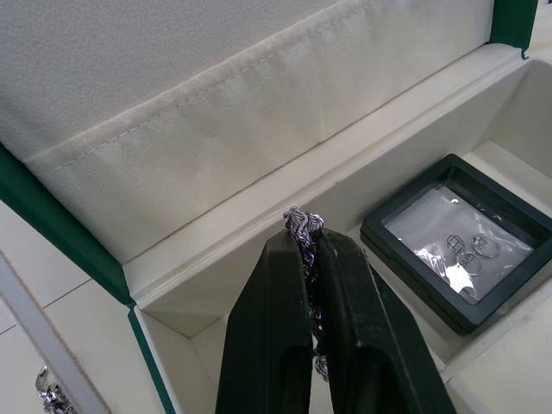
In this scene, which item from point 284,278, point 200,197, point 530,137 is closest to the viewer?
point 284,278

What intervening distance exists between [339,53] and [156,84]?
72 millimetres

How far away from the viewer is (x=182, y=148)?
122 mm

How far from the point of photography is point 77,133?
103 mm

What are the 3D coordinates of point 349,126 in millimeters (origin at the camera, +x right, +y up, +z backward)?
(34, 37, -157)

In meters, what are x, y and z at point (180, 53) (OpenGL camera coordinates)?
(-0.030, 0.048, -0.106)

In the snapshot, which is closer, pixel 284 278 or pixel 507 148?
pixel 284 278

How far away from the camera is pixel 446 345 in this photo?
6.27 inches

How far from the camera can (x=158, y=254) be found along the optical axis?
0.453 ft

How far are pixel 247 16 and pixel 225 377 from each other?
106 millimetres

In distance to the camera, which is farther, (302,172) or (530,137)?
(530,137)

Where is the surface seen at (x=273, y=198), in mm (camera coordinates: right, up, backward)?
(-1, 3, -151)

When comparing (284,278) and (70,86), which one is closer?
(284,278)

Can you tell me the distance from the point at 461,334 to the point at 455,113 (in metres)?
0.107

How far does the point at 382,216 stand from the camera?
178mm

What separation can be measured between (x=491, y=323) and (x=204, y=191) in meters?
0.145

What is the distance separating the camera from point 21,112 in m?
0.093

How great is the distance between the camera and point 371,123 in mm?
161

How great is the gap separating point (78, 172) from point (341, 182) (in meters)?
0.101

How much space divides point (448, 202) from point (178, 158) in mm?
147

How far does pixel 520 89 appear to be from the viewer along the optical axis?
7.08 inches

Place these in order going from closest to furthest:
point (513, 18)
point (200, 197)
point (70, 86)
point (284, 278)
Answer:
point (284, 278) → point (70, 86) → point (200, 197) → point (513, 18)

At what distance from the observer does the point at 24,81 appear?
9.1 cm
